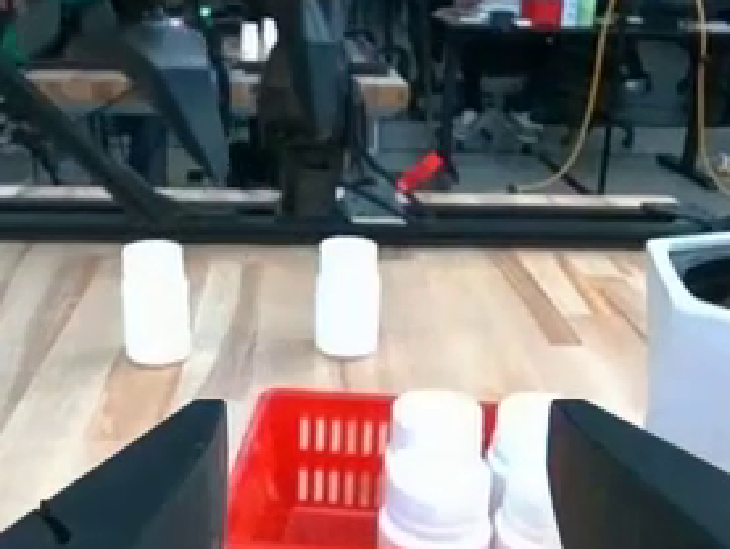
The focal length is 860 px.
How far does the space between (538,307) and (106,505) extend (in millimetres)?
592

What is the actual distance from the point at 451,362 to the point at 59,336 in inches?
10.10

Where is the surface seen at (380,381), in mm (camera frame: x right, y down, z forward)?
(9, 65, 523)

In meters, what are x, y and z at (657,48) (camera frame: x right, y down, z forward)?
(1.414, -1.091, 4.253)

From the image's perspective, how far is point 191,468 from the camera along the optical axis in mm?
83

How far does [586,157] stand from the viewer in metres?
4.00

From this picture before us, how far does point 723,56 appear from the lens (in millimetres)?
4459

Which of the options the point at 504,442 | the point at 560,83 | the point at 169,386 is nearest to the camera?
the point at 504,442

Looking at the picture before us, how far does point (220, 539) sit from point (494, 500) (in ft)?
0.69

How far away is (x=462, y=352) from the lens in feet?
1.86

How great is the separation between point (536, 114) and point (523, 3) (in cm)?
50.7

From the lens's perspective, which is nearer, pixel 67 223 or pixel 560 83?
pixel 67 223

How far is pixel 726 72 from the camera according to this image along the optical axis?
449.7cm

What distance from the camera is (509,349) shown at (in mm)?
574

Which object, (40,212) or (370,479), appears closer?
(370,479)

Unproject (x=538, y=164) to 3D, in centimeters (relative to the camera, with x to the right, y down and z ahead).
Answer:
(74.2, -46.8, 374.2)

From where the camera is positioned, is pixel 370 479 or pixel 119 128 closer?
pixel 370 479

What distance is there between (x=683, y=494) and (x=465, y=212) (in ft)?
2.41

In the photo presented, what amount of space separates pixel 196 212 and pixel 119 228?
68 millimetres

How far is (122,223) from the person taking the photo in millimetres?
748

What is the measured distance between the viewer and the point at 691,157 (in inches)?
171.94

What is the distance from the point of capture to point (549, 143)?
3946mm

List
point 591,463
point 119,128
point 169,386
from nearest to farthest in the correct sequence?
1. point 591,463
2. point 169,386
3. point 119,128
